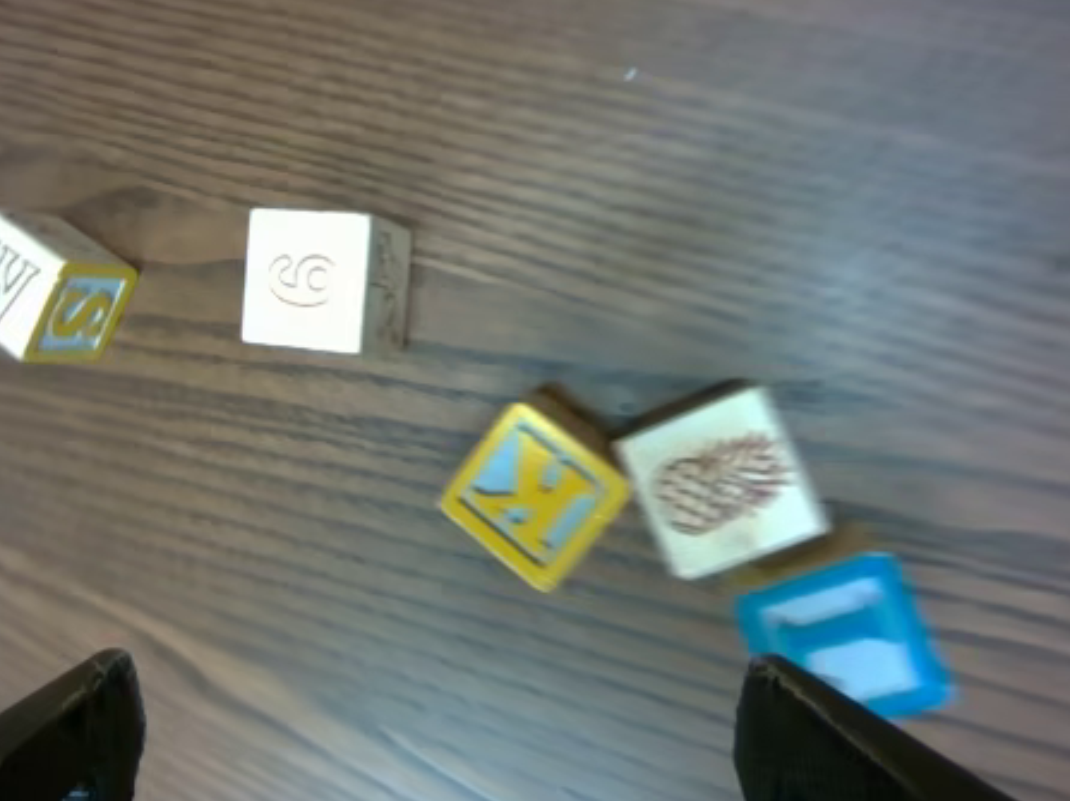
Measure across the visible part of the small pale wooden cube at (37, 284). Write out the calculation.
Physical span ≈ 3.8 cm
Endpoints: (7, 351), (66, 224)
Span in pixels = √((66 − 7)² + (351 − 224)²) = 140 px
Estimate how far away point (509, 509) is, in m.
0.162
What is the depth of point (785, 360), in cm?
17.1
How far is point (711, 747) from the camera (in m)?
0.182
